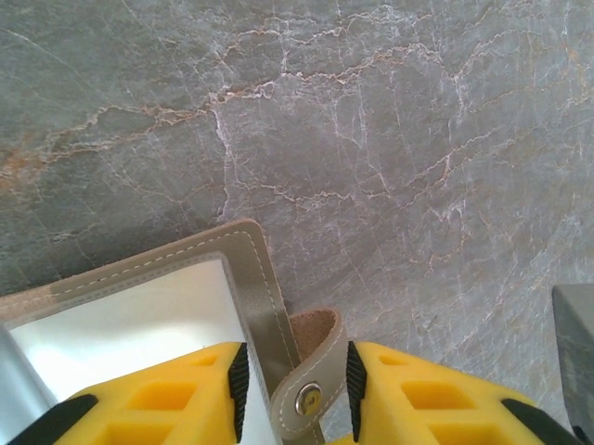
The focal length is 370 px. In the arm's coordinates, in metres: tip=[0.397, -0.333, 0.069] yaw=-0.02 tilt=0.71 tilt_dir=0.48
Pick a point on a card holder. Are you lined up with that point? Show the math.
Card holder: pixel (155, 285)
Going straight down, the gripper lands at: (213, 303)
Error right in the picture ≈ -0.020 m
Error up in the picture ≈ 0.011 m
Picture right, in the arm's axes = (cos(yaw), sin(yaw)) = (cos(-0.02), sin(-0.02)) = (1.000, -0.020)
Picture up, in the arm's axes = (-sin(yaw), cos(yaw)) = (0.020, 1.000)
Move = error right × picture right + error up × picture up = -0.020 × (1.000, -0.020) + 0.011 × (0.020, 1.000) = (-0.020, 0.011) m
Goal = tip + move = (0.397, -0.333) + (-0.020, 0.011) = (0.377, -0.322) m
Length of the move = √((-0.020)² + 0.011²) = 0.023 m
Lined up (within 0.02 m)? 0.023 ≥ 0.02, so no
